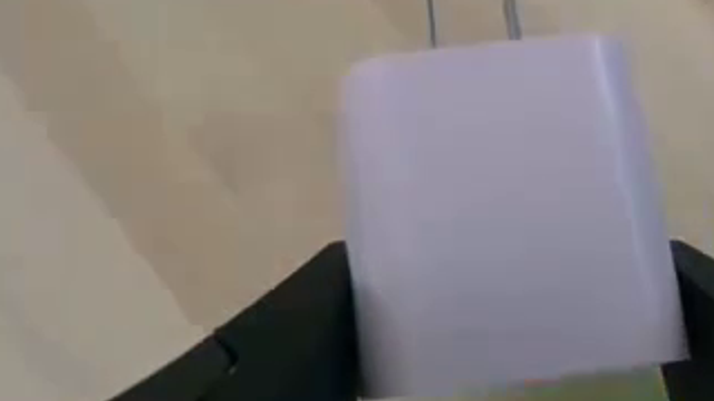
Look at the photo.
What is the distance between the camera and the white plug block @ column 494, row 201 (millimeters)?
It's about 88 mm away.
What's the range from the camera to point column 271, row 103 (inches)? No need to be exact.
Depth: 12 in.
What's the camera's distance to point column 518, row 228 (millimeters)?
The depth is 87 mm.
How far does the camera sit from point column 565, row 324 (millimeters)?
The depth is 84 mm.
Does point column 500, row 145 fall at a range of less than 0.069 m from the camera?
no
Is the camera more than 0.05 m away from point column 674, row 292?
yes
